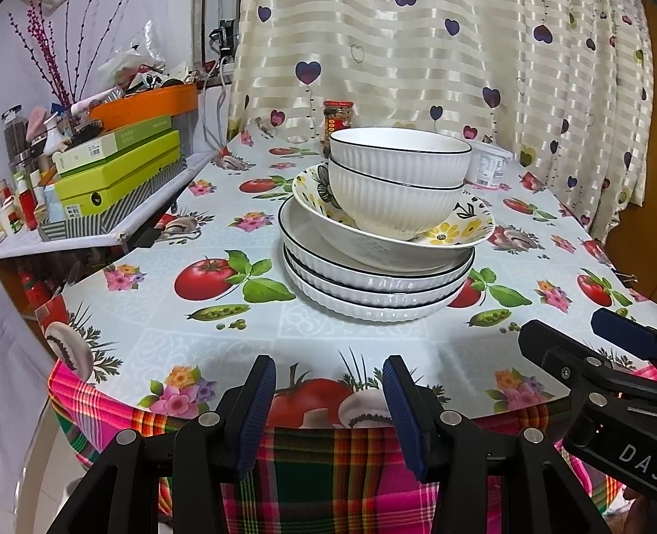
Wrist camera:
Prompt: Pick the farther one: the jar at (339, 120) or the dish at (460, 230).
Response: jar

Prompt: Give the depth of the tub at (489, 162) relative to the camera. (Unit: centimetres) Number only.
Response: 49.8

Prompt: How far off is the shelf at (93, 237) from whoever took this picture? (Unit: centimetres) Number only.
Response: 36.0

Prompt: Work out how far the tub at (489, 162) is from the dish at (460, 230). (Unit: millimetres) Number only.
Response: 371

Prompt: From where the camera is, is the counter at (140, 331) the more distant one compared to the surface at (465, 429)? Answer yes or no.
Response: Yes.

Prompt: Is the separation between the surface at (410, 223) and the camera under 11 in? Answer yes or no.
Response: Yes.

